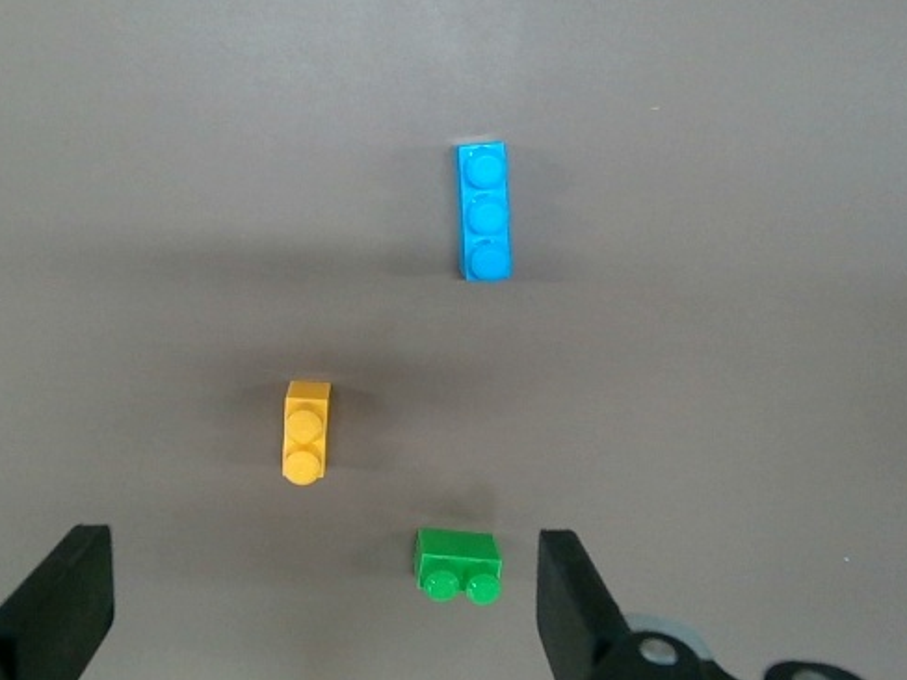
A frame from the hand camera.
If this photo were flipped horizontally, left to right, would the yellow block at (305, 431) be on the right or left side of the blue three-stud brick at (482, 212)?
Right.
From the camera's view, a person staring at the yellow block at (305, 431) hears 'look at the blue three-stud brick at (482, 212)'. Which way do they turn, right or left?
Right.
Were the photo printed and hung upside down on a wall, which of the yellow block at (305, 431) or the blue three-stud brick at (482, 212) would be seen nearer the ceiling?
The yellow block.
